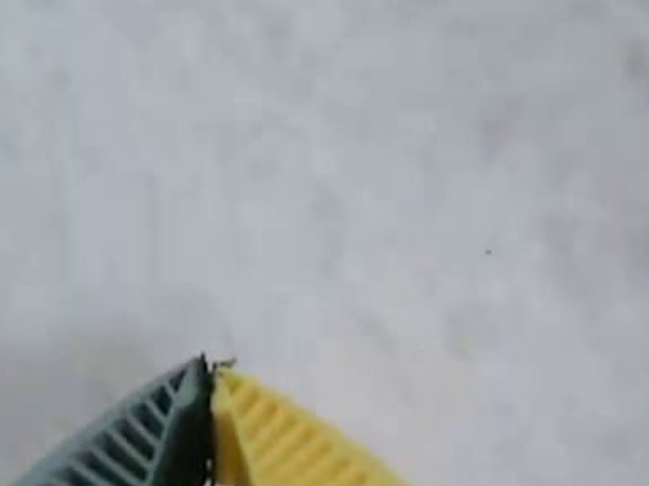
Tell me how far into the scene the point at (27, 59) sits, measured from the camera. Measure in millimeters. 153
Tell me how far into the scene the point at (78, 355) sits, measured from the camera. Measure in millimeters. 141
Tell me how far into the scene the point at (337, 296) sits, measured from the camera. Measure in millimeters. 142
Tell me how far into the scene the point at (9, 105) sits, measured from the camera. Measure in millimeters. 152
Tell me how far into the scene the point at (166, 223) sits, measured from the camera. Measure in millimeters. 146
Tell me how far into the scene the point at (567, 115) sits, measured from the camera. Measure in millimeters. 147
